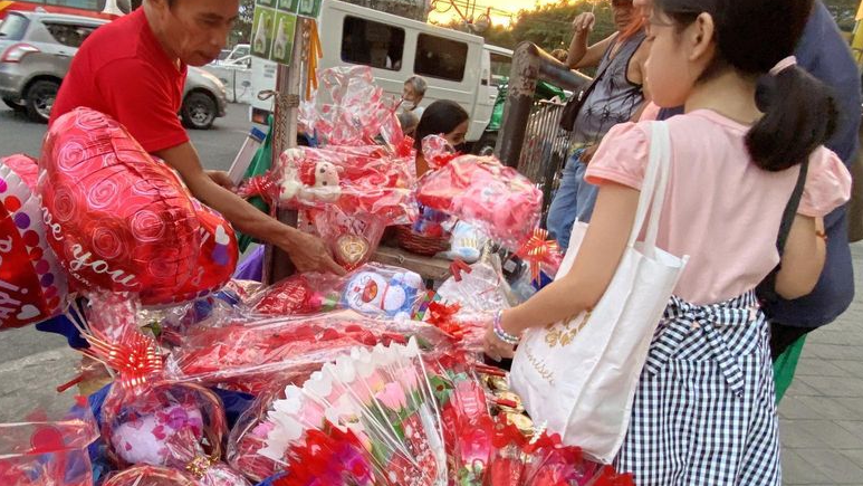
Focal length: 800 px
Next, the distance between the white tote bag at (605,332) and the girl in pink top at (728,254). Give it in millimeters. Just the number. 270
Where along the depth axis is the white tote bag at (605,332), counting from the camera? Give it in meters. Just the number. 1.279
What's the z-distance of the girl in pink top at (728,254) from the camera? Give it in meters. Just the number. 1.346
